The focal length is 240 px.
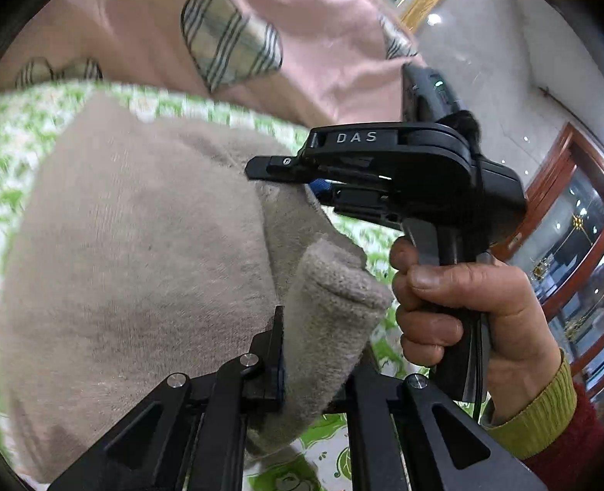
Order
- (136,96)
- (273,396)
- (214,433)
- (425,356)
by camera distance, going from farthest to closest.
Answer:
(136,96) > (425,356) > (273,396) > (214,433)

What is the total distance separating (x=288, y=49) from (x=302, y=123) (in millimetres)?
164

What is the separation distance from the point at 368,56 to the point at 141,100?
1.607 feet

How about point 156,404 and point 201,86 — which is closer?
point 156,404

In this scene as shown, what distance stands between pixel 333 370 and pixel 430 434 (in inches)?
1.45

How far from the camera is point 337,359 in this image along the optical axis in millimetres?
66

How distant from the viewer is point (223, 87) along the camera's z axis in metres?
0.329

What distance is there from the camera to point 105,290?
0.090 m

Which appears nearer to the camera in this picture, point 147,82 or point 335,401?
point 335,401

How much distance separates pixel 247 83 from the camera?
341 millimetres

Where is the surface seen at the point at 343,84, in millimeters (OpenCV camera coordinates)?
(93, -359, 434)

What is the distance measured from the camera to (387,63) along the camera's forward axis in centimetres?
44.4

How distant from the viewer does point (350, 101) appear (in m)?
0.474

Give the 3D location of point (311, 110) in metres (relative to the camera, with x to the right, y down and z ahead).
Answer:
(0.020, -0.275, 0.428)

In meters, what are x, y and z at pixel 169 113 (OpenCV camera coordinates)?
(-0.184, -0.187, 0.258)

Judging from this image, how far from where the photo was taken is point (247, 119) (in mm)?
356

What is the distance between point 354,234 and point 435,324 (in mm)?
184

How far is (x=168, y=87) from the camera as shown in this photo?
274 mm

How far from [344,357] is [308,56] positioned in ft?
1.623

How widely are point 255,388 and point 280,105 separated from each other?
46.0cm

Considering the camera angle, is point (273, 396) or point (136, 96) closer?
point (273, 396)

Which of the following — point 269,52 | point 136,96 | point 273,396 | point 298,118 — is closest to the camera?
point 273,396

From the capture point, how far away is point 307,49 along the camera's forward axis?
13.54 inches
